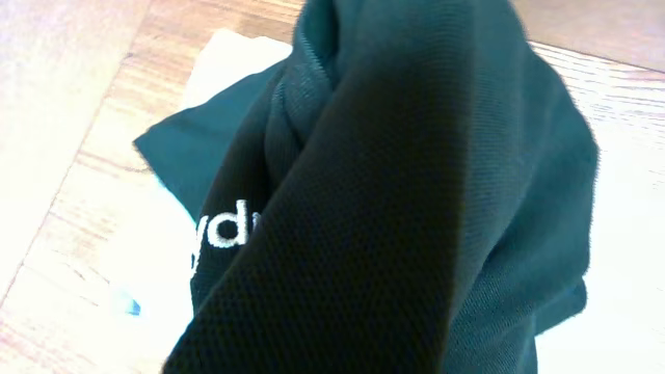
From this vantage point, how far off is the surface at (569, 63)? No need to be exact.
Roughly 32 cm.
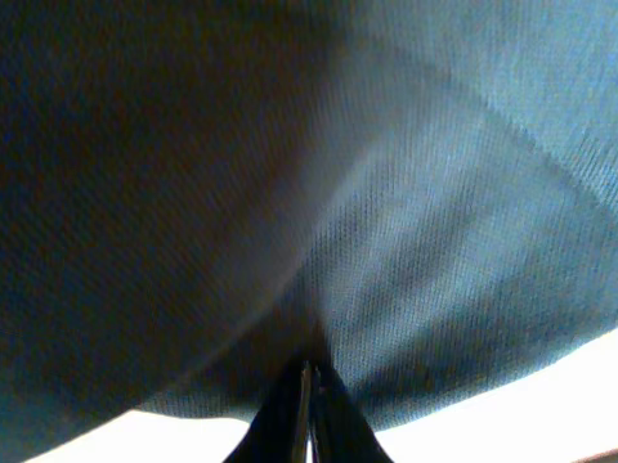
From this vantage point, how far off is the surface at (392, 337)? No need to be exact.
Roughly 10 cm.
